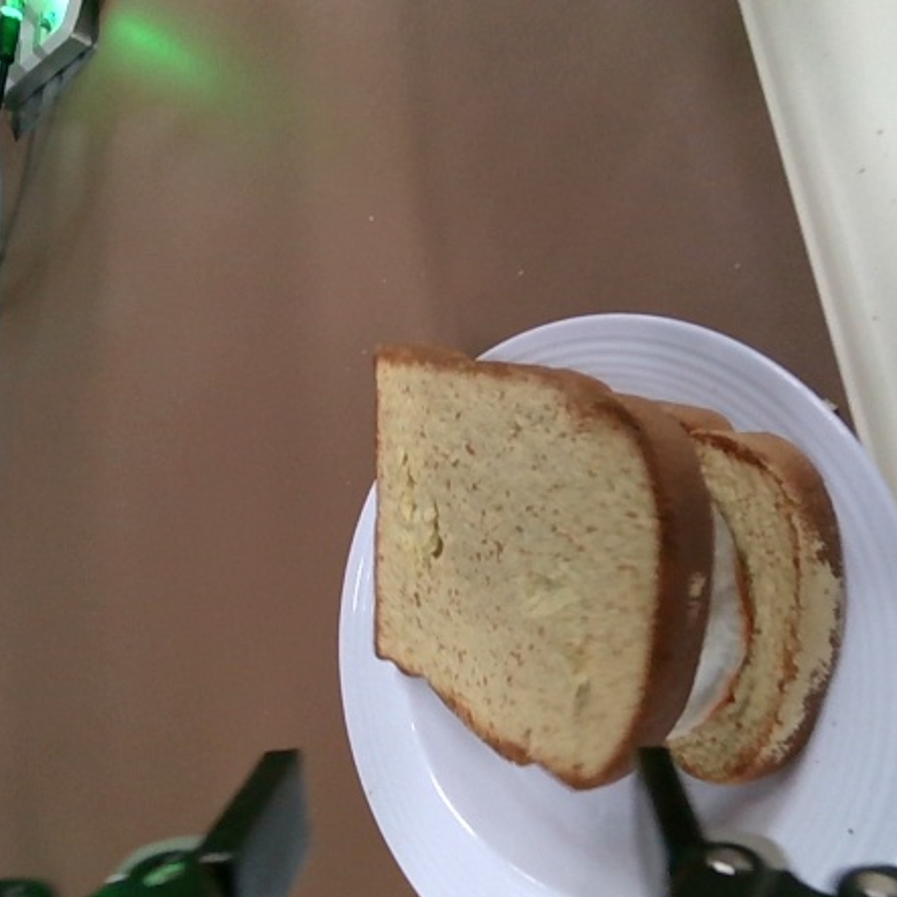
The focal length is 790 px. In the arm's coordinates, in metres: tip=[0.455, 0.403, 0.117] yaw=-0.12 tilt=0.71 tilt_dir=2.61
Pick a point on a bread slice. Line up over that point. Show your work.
Bread slice: pixel (544, 526)
Going straight down, the gripper lands at: (584, 744)
Gap right in the picture: about -0.009 m
Gap up in the picture: about 0.056 m
Picture right, in the arm's axes = (cos(yaw), sin(yaw)) = (cos(-0.12), sin(-0.12)) = (0.993, -0.120)
Picture up, in the arm's axes = (-sin(yaw), cos(yaw)) = (0.120, 0.993)
Move = gap right * picture right + gap up * picture up = -0.009 * (0.993, -0.120) + 0.056 * (0.120, 0.993) = (-0.002, 0.057) m
Goal = tip + move = (0.455, 0.403) + (-0.002, 0.057) = (0.453, 0.460) m
Length of the move = sqrt((-0.002)^2 + 0.057^2) = 0.057 m
Lined up before moving (within 0.02 m)? 0.057 >= 0.02, so no
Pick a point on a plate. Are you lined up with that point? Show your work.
Plate: pixel (530, 867)
Going straight down, the gripper lands at: (584, 744)
Gap right in the picture: about -0.057 m
Gap up in the picture: about -0.053 m
Picture right, in the arm's axes = (cos(yaw), sin(yaw)) = (cos(-0.12), sin(-0.12)) = (0.993, -0.120)
Picture up, in the arm's axes = (-sin(yaw), cos(yaw)) = (0.120, 0.993)
Move = gap right * picture right + gap up * picture up = -0.057 * (0.993, -0.120) + (-0.053) * (0.120, 0.993) = (-0.063, -0.046) m
Goal = tip + move = (0.455, 0.403) + (-0.063, -0.046) = (0.392, 0.357) m
Length of the move = sqrt((-0.063)^2 + (-0.046)^2) = 0.078 m
Lined up (within 0.02 m)? 0.078 >= 0.02, so no
